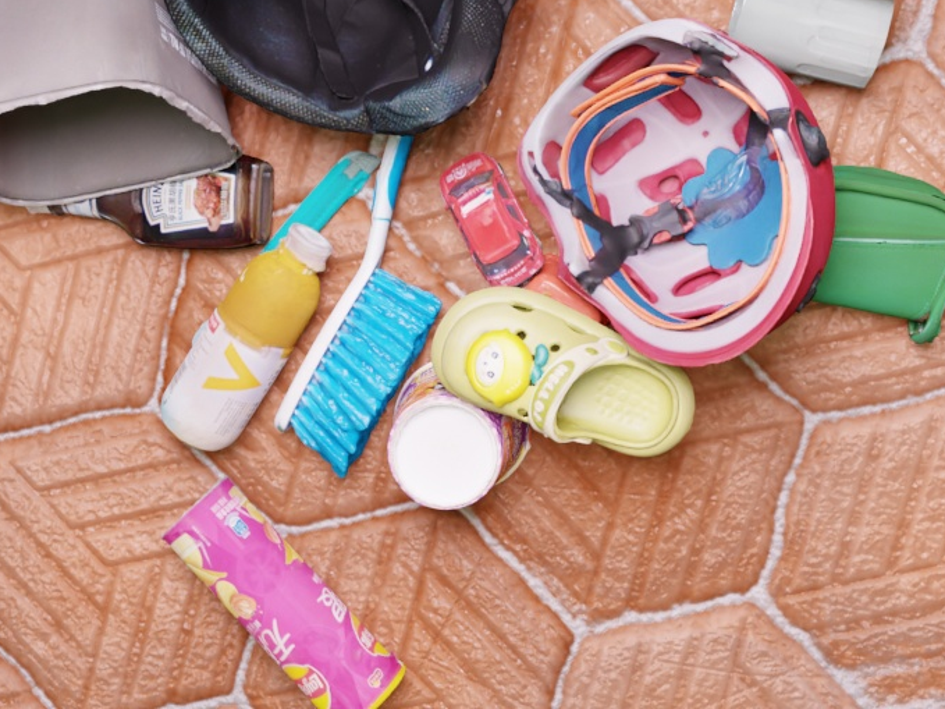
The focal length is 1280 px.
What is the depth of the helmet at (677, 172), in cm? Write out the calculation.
Opposite edges: (576, 68), (793, 313)
Physical size ~ 22.8 cm
Size in pixels = sqrt((793 - 576)**2 + (313 - 68)**2) = 327 px
Depth = focal length * physical size / size in pixels = 1280 * 22.8 / 327 = 89.2 cm
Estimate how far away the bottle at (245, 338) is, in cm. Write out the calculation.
Opposite edges: (312, 228), (184, 442)
Physical size ~ 19.3 cm
Size in pixels = sqrt((312 - 184)**2 + (442 - 228)**2) = 249 px
Depth = focal length * physical size / size in pixels = 1280 * 19.3 / 249 = 99.2 cm
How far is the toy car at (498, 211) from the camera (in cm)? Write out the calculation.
Opposite edges: (458, 160), (523, 284)
Physical size ~ 10.4 cm
Size in pixels = sqrt((523 - 458)**2 + (284 - 160)**2) = 140 px
Depth = focal length * physical size / size in pixels = 1280 * 10.4 / 140 = 95.1 cm
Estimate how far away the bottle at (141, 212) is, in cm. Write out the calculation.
Opposite edges: (29, 209), (272, 207)
Physical size ~ 19.2 cm
Size in pixels = sqrt((272 - 29)**2 + (209 - 207)**2) = 243 px
Depth = focal length * physical size / size in pixels = 1280 * 19.2 / 243 = 101.1 cm
